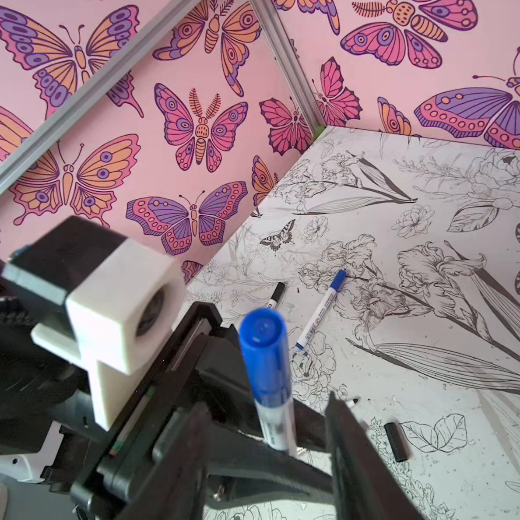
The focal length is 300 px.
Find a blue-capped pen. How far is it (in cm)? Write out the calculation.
Pixel: (323, 308)
Endpoints: (297, 350), (345, 270)
Size in the image = sqrt((345 - 297)^2 + (350 - 270)^2) = 93 px
Real size: about 14.2 cm
Depth = focal length * real size / size in the image = 300 * 14.2 / 93 = 45.8 cm
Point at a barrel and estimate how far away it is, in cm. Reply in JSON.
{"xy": [277, 427], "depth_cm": 10.9}
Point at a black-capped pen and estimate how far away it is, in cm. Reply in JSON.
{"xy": [275, 297], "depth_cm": 53.1}
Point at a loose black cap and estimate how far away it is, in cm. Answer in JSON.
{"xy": [396, 441], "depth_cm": 32.4}
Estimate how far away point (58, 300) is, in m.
0.086
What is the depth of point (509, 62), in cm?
39.4
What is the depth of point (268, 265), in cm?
60.1
